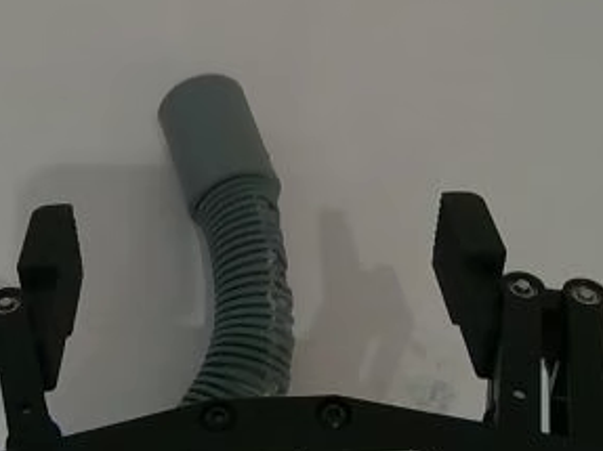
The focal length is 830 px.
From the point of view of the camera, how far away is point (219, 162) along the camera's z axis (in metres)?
0.22

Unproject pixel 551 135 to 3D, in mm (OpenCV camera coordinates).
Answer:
(79, -29, 267)

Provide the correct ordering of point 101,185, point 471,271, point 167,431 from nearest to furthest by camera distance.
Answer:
point 167,431 → point 471,271 → point 101,185

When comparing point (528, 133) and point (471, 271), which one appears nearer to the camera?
point (471, 271)

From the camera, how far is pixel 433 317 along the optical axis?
23.4 cm

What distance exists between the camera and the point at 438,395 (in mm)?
224

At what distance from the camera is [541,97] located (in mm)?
274

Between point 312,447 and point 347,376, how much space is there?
0.352ft

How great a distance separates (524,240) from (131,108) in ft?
0.41

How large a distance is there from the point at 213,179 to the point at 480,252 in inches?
3.14

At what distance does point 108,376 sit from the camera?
0.22 m

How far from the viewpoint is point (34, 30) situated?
10.44 inches

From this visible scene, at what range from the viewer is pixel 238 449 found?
0.381ft

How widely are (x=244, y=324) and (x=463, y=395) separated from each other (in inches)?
2.60

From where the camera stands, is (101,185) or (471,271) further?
(101,185)

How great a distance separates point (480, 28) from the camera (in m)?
0.28

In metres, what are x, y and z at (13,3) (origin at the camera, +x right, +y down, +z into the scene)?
(-0.099, -0.076, 0.269)

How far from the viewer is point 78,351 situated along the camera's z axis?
218 millimetres

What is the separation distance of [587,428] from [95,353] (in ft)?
0.42

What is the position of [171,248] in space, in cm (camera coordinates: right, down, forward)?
(-3.7, 0.6, 23.5)

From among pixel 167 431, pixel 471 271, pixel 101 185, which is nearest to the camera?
pixel 167 431

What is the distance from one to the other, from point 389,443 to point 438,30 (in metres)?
0.20
